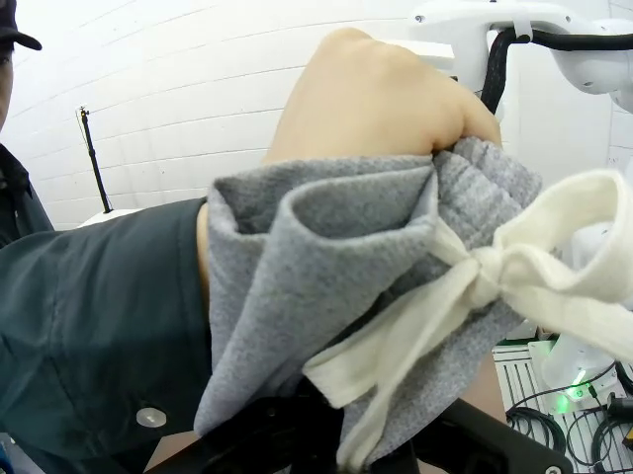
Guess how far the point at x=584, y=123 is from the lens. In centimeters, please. 129cm
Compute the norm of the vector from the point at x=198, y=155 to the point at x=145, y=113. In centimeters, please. 40cm
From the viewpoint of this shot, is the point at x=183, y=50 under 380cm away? yes
